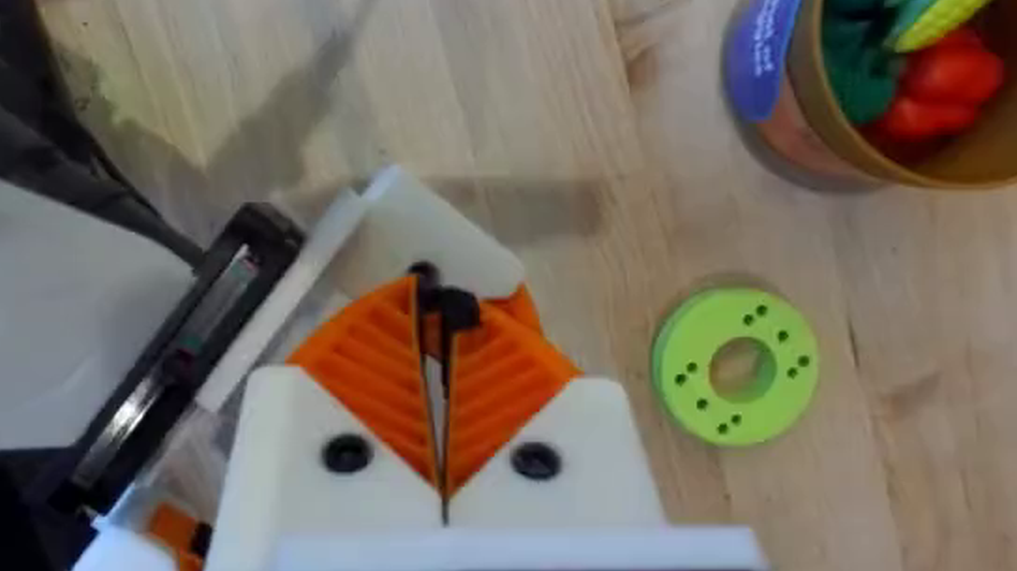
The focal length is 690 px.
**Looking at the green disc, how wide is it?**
3.5 inches

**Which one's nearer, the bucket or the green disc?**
The bucket

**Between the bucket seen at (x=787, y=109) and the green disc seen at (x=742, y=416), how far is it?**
6.6 inches

